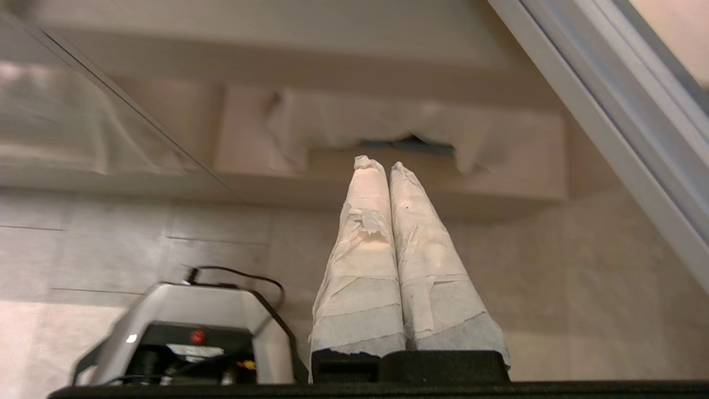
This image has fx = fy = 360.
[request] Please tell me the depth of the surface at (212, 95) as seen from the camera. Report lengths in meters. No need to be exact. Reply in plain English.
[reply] The surface at (212, 95) is at a depth of 0.76 meters.
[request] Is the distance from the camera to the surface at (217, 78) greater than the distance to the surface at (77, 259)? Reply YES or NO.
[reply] NO
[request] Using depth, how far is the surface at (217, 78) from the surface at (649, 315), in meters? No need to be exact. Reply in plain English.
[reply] The estimated distance from the surface at (649, 315) to the surface at (217, 78) is 1.50 meters.
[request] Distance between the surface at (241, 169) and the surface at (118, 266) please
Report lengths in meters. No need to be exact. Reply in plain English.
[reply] Straight-line distance, the surface at (241, 169) to the surface at (118, 266): 0.68 meters.
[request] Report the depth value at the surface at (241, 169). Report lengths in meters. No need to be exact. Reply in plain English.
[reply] The surface at (241, 169) sits 0.82 meters from the camera.
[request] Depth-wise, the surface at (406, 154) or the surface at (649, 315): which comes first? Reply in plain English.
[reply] The nearer to the camera, of the surface at (406, 154) and the surface at (649, 315), is the surface at (406, 154).
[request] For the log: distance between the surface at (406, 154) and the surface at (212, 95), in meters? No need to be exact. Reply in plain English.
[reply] The direct distance between the surface at (406, 154) and the surface at (212, 95) works out to 0.44 meters.
